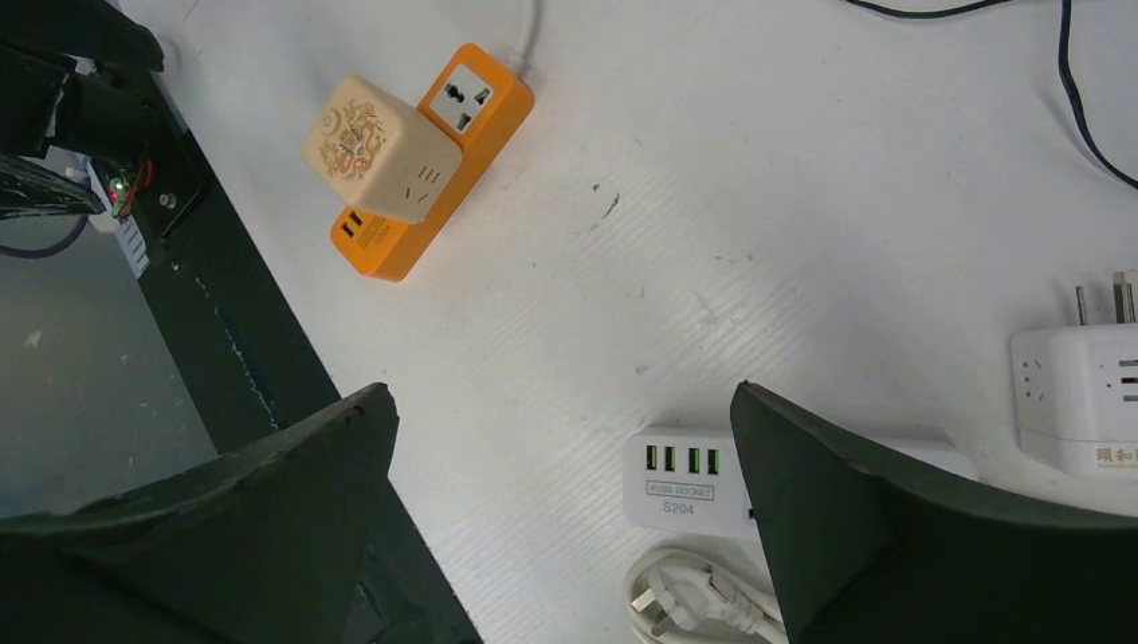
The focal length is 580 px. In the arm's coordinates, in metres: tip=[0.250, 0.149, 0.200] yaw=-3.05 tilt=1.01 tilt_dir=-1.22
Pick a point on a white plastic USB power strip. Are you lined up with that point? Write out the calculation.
White plastic USB power strip: at (685, 489)
Spot straight below the gripper: (691, 383)
Error right in the picture ≈ 0.001 m
Error up in the picture ≈ -0.053 m
Picture right, in the arm's axes = (cos(yaw), sin(yaw)) = (cos(-3.05), sin(-3.05)) = (-0.996, -0.091)
Picture up, in the arm's axes = (-sin(yaw), cos(yaw)) = (0.091, -0.996)
Move = error right × picture right + error up × picture up = 0.001 × (-0.996, -0.091) + (-0.053) × (0.091, -0.996) = (-0.006, 0.053) m
Goal = tip + move = (0.250, 0.149) + (-0.006, 0.053) = (0.244, 0.202) m
Distance to move = √((-0.006)² + 0.053²) = 0.053 m
Lined up (within 0.02 m)? 0.053 ≥ 0.02, so no
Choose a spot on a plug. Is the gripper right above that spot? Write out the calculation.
Plug: at (1072, 361)
Spot straight below the gripper: (691, 383)
Error right in the picture ≈ 0.153 m
Error up in the picture ≈ 0.010 m
Picture right, in the arm's axes = (cos(yaw), sin(yaw)) = (cos(-3.05), sin(-3.05)) = (-0.996, -0.091)
Picture up, in the arm's axes = (-sin(yaw), cos(yaw)) = (0.091, -0.996)
Move = error right × picture right + error up × picture up = 0.153 × (-0.996, -0.091) + 0.010 × (0.091, -0.996) = (-0.151, -0.024) m
Goal = tip + move = (0.250, 0.149) + (-0.151, -0.024) = (0.099, 0.125) m
Distance to move = √((-0.151)² + (-0.024)²) = 0.153 m
Lined up (within 0.02 m)? 0.153 ≥ 0.02, so no
